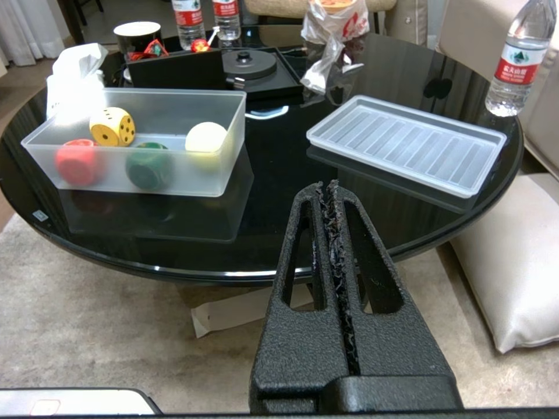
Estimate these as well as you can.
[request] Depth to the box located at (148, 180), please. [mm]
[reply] It's roughly 493 millimetres from the lens.
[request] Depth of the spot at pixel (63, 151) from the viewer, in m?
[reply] 0.479 metres from the camera.
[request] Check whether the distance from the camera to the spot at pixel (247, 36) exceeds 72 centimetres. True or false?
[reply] True.
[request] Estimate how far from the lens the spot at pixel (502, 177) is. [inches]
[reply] I'd estimate 19.7 inches.
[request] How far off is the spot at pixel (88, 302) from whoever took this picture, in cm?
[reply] 88.5 centimetres or so.
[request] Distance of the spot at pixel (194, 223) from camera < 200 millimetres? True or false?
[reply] False.
